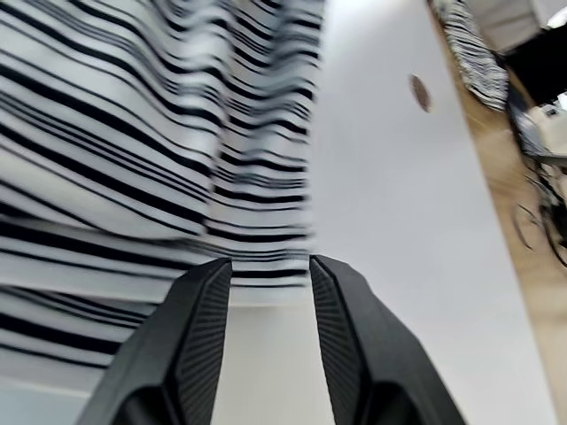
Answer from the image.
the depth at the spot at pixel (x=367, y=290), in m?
Depth: 0.073 m.
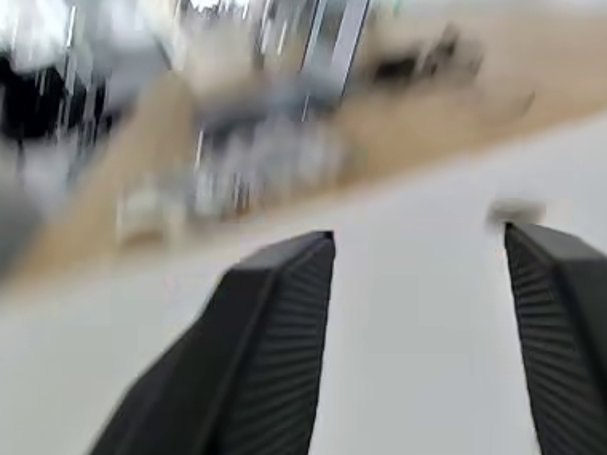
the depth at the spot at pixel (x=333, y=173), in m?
Depth: 0.559 m.
